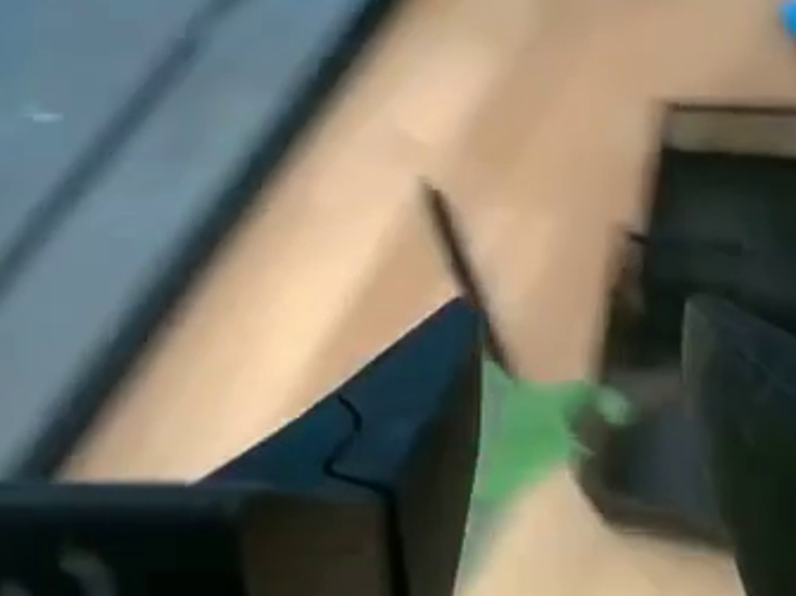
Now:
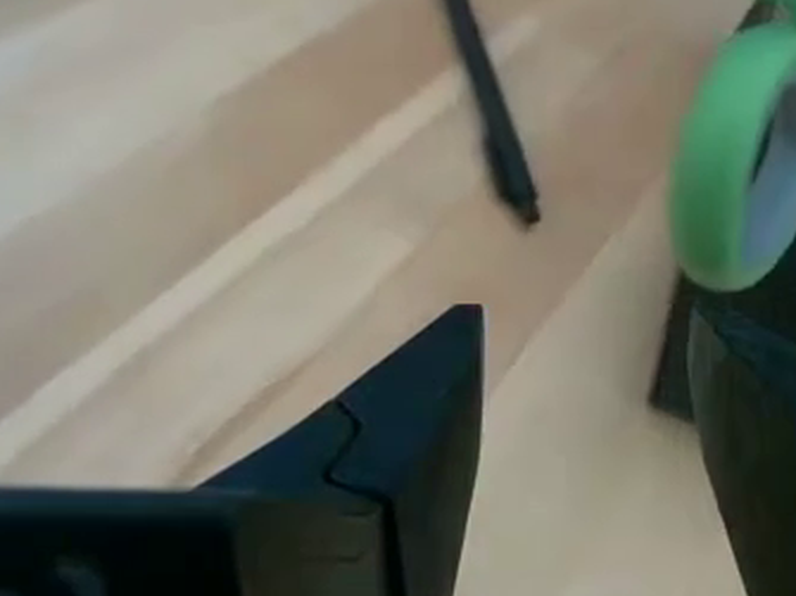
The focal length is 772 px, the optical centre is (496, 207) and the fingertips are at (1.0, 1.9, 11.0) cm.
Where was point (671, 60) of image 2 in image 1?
[613, 178]
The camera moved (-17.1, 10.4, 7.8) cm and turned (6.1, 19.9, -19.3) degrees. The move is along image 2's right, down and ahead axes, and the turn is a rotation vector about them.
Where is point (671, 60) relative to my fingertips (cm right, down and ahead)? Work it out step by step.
Match in image 1: (613, 178)
Lens distortion: small
Without the rotation = (613, 178) rotated by (-6.1, -19.9, 19.3) degrees = (336, 255)
Disparity in x = 336 − 671 = -335 px
Pixels from centre = 336 − 496 = -160 px
Depth = (focal length × move right − pixels from centre × move ahead) ÷ disparity = (772 × (-17.1) − (-160) × 7.8) ÷ (-335) = (-13201.2 − (-1248)) ÷ (-335) = -11953.2 ÷ (-335) = 35.7 cm
Right of the camera = (x − centre x) × depth ÷ focal length = (671 − 496) × 35.7 ÷ 772 = 8.1 cm
Down from the camera = (y − centre y) × depth ÷ focal length = (60 − 207) × 35.7 ÷ 772 = -6.8 cm
From the fingertips = (right, down, depth) − fingertips = (8.1, -6.8, 35.7) − (1.0, 1.9, 11.0) = (7.1, -8.7, 24.7) cm
Would closing now pinch that exact spot? no
